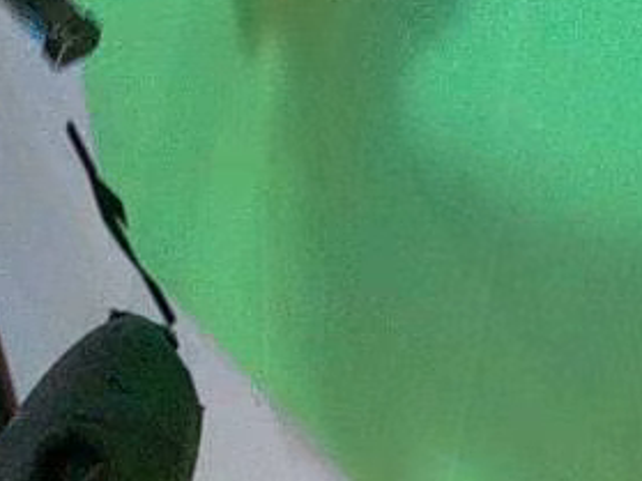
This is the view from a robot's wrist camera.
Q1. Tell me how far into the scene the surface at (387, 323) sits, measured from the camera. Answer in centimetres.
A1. 32.4

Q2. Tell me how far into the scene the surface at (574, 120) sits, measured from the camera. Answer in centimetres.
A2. 22.8

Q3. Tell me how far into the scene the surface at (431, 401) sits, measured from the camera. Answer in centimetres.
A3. 31.9

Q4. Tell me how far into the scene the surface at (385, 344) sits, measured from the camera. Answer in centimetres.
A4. 33.0

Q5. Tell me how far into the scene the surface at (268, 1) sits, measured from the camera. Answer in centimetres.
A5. 31.0

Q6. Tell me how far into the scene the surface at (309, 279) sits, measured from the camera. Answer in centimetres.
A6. 35.4

